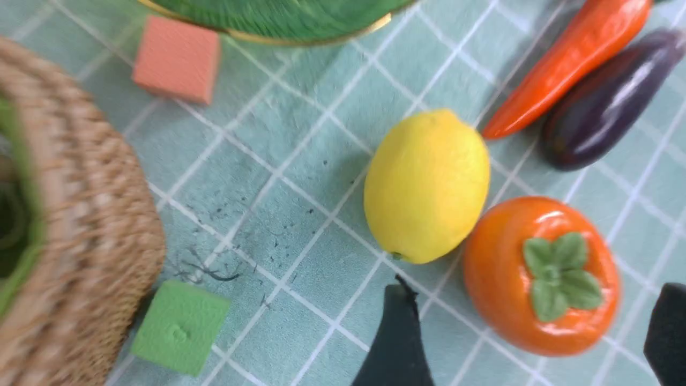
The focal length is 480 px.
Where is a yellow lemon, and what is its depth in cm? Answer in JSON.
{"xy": [426, 185], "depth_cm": 23.7}
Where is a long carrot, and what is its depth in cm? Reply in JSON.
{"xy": [567, 64], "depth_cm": 31.5}
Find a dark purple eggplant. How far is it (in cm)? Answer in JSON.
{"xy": [611, 102], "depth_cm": 30.1}
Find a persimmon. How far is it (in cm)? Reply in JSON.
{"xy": [504, 289], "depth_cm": 24.8}
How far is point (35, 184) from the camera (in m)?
0.135
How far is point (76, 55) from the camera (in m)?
0.278
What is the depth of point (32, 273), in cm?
13.0
